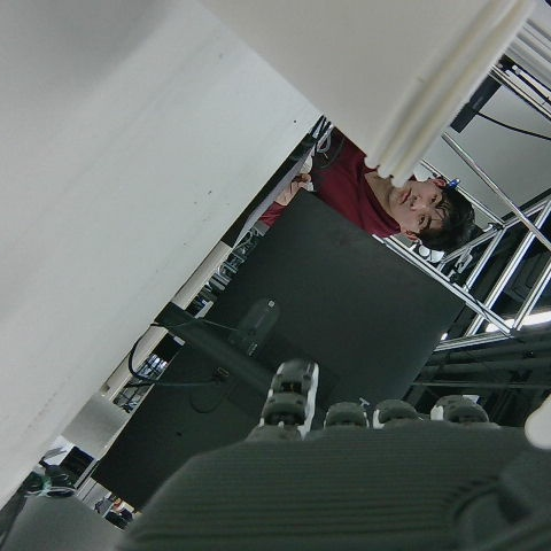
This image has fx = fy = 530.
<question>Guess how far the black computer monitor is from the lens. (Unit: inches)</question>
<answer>31.8 inches.</answer>
